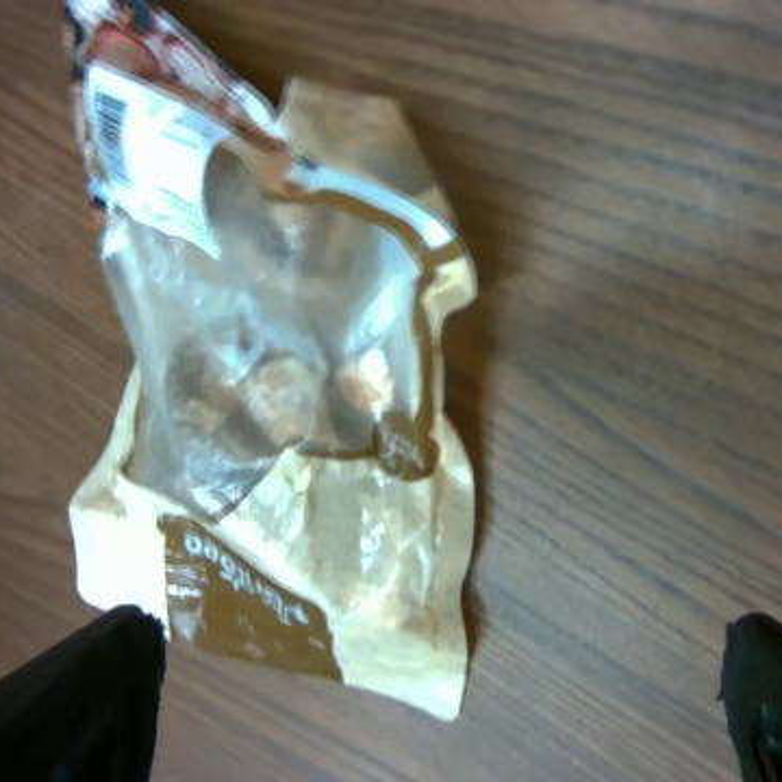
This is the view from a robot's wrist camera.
How far left/right, up/down and in/out from the fingertips is the white barcode label at (157,140)? [inches]
left: 3.0, up: 2.2 and forward: 4.4
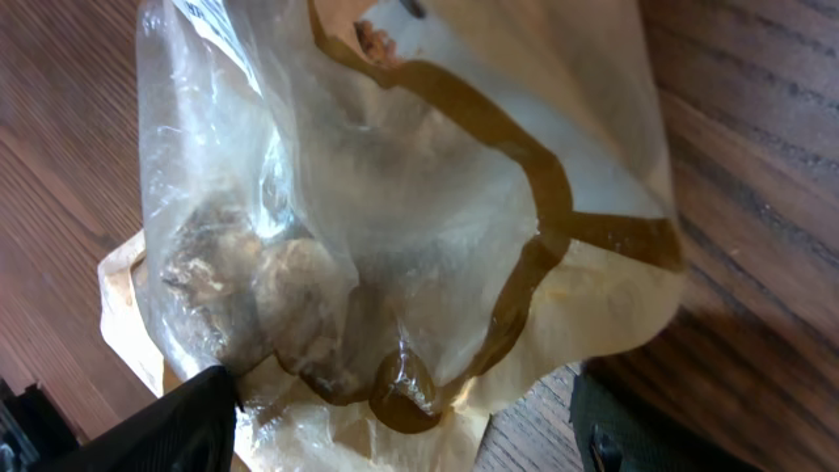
How far left/right, up/down and in/out from the fingertips is the white barcode label? [inches]
left: 1.9, up: 3.0 and forward: 1.5
